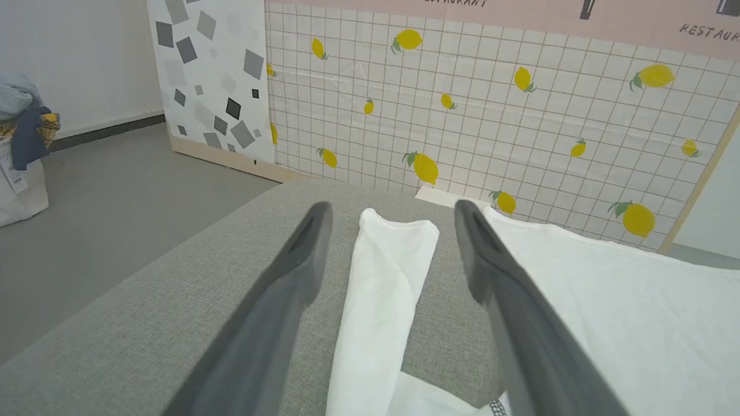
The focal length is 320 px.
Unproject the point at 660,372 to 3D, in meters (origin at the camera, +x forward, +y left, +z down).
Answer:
(0.242, -0.233, 0.133)

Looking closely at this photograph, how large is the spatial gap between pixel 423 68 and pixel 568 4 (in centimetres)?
36.9

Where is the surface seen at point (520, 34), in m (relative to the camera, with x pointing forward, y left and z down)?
(0.734, -0.369, -0.428)

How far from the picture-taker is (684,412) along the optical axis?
21.4 cm

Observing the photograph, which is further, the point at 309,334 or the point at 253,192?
the point at 253,192

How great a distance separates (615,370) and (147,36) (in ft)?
6.789

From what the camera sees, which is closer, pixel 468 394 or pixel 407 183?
pixel 468 394

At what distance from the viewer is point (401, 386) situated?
0.229m

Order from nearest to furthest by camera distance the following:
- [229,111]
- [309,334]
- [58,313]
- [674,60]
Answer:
[309,334]
[674,60]
[58,313]
[229,111]

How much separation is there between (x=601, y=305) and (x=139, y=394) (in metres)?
0.395

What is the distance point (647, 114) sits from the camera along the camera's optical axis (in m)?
0.704

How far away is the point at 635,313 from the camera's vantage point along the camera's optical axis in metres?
0.298

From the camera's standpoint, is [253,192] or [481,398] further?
[253,192]

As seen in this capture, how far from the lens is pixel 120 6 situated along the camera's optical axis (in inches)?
54.69

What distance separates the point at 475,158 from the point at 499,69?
0.253m

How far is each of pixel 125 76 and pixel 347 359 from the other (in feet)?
6.272

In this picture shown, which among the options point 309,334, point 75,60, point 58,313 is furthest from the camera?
point 75,60

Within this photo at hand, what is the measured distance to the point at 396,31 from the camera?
83.9cm

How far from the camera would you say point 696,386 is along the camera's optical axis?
0.232m

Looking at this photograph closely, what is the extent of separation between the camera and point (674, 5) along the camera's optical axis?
1.962 feet

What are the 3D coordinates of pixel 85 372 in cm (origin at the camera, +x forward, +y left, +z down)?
(22.1, 19.8, 11.5)

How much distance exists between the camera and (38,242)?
3.043 feet

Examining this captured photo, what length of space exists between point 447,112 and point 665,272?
0.649m
